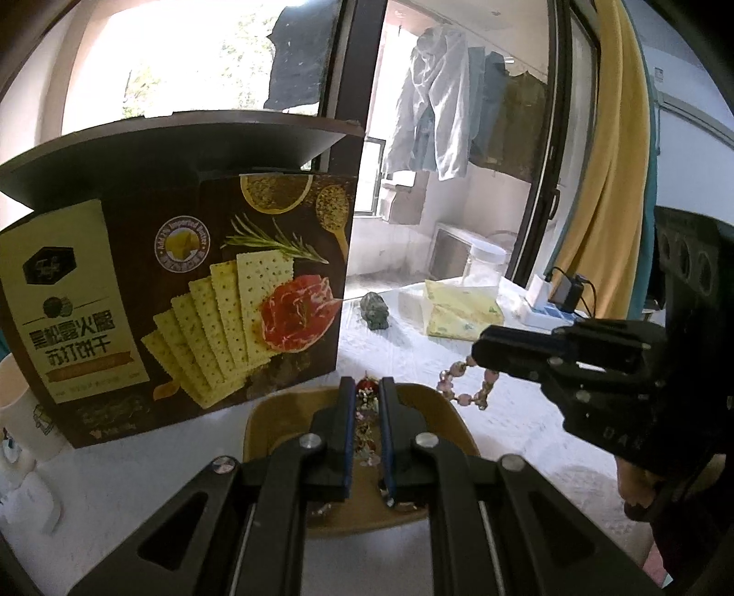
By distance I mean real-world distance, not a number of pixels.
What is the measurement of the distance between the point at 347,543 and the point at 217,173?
0.274 metres

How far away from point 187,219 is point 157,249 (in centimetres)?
2.8

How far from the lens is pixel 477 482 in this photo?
6.3cm

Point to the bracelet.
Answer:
[464,390]

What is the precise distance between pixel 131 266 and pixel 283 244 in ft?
0.375

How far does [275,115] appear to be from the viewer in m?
0.149

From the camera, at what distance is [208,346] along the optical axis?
0.203 metres

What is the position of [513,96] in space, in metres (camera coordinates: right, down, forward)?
(0.764, -1.097, 0.957)

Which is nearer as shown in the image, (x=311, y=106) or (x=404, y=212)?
(x=311, y=106)

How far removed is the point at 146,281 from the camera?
14.7 cm

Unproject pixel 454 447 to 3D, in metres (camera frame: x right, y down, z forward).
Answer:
(0.028, 0.040, 0.075)

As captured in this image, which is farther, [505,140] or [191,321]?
[505,140]

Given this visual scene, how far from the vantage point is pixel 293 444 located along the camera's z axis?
78 millimetres

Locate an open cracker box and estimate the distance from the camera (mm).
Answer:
(184, 294), 171 mm

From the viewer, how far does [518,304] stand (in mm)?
506

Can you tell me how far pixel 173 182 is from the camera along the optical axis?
0.423 feet

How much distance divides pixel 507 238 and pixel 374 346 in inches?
72.01

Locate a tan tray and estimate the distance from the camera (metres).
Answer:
(441,413), 0.230 metres

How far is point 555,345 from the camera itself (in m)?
0.124

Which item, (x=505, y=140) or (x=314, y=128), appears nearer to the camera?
(x=314, y=128)
